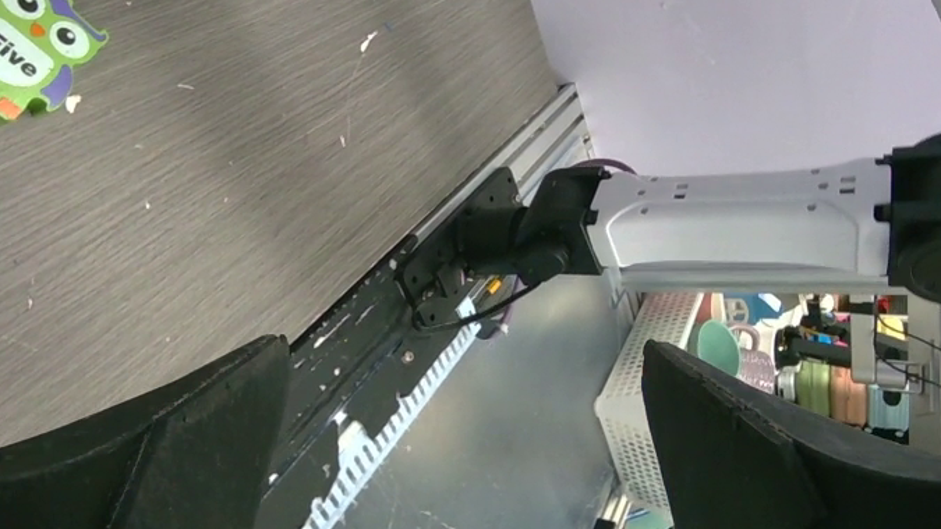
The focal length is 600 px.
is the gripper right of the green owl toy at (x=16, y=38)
yes
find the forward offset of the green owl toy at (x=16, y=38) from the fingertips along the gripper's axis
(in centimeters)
about 17.7 cm
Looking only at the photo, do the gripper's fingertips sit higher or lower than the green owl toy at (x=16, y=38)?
lower
